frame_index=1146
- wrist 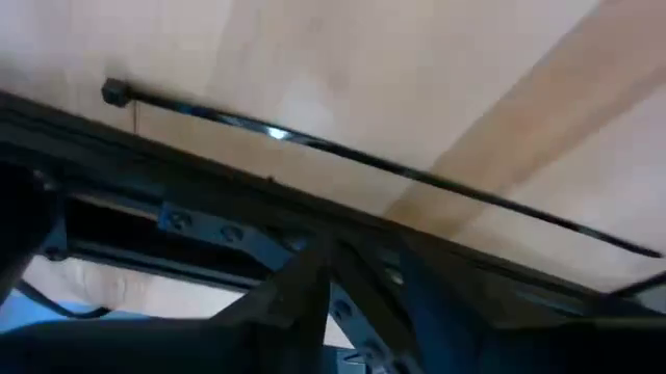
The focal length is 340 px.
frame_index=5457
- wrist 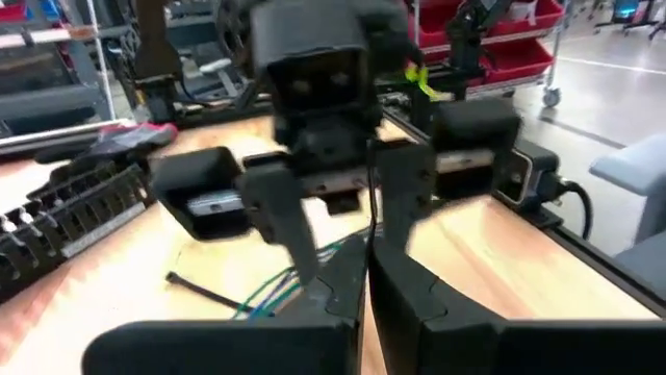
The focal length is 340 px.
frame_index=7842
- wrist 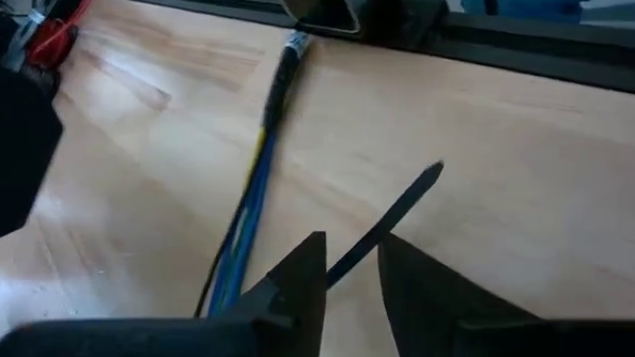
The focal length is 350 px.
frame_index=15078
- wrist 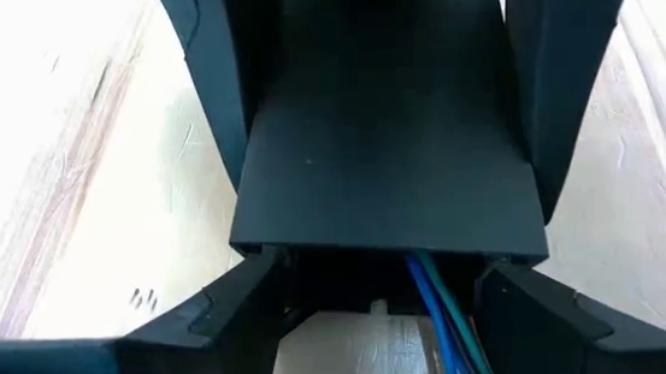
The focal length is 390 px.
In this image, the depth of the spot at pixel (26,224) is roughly 124 mm.
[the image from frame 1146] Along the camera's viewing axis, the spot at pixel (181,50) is 113 mm out.
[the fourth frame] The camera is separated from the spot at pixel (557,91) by 78 mm.
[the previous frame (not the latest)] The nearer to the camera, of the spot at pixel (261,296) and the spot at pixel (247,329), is the spot at pixel (247,329).
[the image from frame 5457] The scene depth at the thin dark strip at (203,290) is 253 mm.
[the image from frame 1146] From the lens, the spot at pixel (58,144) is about 119 mm away.
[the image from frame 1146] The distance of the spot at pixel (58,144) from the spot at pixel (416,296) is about 131 mm.
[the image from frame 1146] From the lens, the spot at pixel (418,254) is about 88 mm away.
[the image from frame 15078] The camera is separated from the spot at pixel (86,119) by 140 mm.
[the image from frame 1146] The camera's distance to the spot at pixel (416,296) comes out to 89 mm.
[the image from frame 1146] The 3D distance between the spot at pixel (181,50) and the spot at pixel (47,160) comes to 61 mm.
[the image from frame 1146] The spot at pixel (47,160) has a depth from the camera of 116 mm.
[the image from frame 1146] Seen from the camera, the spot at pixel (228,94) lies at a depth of 126 mm.
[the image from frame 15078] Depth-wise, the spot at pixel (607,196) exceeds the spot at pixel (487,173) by 37 mm.
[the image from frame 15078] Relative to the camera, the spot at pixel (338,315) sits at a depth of 111 mm.
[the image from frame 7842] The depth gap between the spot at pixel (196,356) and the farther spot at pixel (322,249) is 56 mm.
